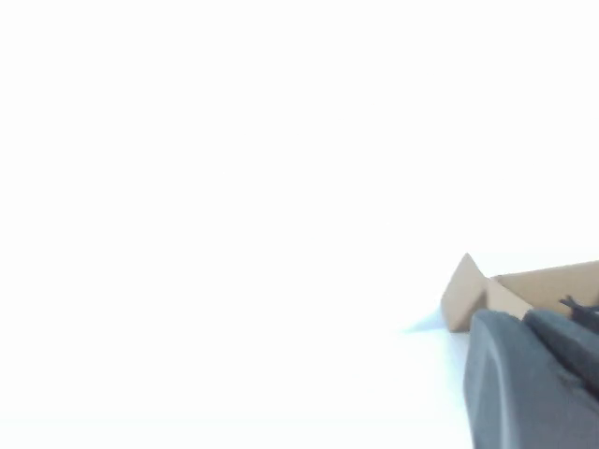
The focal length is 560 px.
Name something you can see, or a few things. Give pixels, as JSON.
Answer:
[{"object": "box", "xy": [463, 293]}]

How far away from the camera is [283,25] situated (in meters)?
0.577

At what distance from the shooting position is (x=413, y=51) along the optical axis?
0.593 metres

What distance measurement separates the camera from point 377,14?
577 millimetres

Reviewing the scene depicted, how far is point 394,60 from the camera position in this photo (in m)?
0.595

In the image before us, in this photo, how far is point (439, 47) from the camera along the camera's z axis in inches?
23.34

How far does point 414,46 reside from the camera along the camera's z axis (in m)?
0.591

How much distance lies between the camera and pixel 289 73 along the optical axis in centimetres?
59.4
